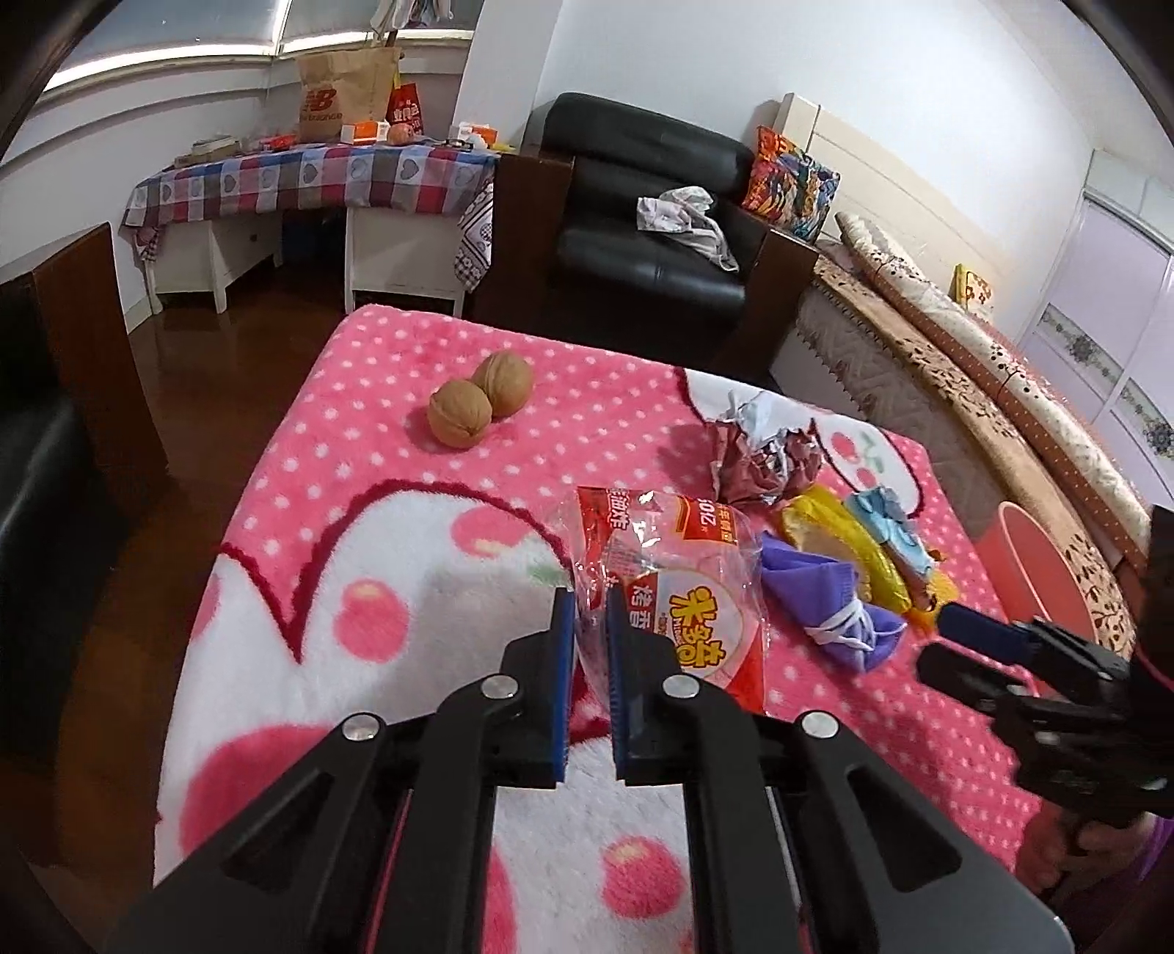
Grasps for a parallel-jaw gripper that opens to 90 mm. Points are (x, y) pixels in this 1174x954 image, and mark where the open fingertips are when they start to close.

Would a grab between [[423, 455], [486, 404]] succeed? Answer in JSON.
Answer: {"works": false, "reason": "blocked"}

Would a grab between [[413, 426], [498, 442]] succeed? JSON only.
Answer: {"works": true}

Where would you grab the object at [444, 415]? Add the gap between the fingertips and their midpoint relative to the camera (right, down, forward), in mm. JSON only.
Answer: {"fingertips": [[412, 414], [507, 437]], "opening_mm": 52, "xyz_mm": [-67, -30, 225]}

